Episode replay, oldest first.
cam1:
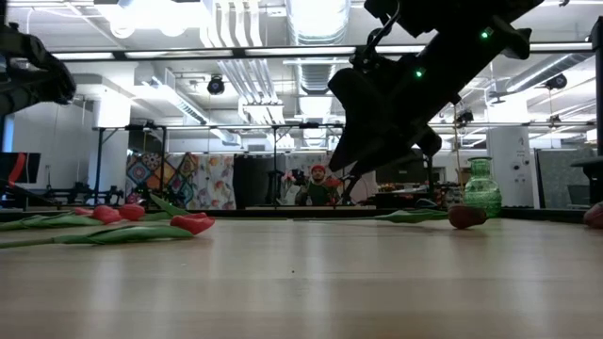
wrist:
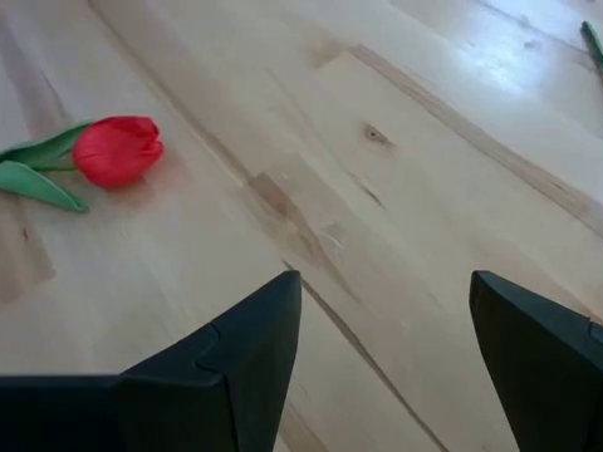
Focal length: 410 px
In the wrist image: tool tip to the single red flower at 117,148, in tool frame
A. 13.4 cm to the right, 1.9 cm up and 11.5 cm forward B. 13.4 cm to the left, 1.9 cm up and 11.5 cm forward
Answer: B
